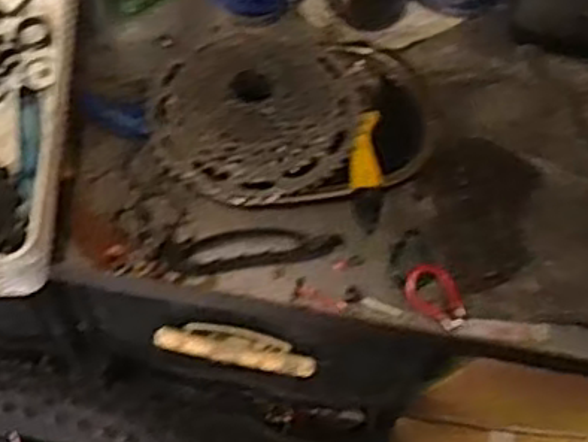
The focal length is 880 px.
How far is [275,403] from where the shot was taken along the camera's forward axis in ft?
2.927

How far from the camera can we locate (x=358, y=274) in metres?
0.699

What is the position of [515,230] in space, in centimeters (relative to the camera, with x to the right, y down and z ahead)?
(17.5, 0.8, 72.7)

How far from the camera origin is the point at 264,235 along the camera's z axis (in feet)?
2.302

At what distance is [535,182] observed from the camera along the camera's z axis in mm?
751

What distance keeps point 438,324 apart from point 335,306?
0.256 feet

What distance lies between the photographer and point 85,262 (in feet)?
2.264

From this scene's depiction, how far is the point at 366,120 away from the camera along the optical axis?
29.20 inches

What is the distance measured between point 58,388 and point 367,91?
393mm

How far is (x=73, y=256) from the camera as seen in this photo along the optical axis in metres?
0.691

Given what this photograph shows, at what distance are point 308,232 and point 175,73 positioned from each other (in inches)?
7.31

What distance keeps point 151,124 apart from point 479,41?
30.7 cm

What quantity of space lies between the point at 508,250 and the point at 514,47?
0.206 m

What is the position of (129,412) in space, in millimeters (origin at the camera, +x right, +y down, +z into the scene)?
(-155, 181, 822)

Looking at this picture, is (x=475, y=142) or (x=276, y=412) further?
(x=276, y=412)

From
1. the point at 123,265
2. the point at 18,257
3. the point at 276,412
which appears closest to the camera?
the point at 18,257

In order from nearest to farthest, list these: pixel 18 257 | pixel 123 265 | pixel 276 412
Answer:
1. pixel 18 257
2. pixel 123 265
3. pixel 276 412

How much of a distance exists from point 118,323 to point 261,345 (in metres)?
0.176

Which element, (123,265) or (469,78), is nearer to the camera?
(123,265)

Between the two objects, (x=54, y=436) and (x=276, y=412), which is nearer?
(x=54, y=436)

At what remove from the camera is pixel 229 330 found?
774 millimetres

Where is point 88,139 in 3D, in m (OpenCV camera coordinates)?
(-0.179, -0.071, 0.759)

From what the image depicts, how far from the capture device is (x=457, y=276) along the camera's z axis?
0.712 metres
